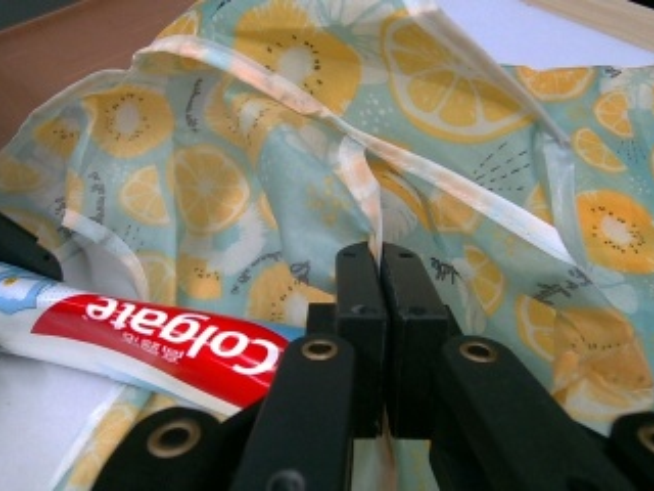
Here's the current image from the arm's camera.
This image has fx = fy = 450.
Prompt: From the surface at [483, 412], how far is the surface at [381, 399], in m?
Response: ~0.027 metres

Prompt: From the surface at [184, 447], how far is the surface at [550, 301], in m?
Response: ~0.159 metres

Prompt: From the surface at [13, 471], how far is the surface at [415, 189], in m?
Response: ~0.184 metres

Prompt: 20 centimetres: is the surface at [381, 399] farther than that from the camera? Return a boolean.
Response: false

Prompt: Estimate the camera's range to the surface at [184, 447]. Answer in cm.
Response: ~5.4 centimetres

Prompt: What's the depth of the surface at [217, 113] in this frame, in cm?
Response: ~18.6 centimetres

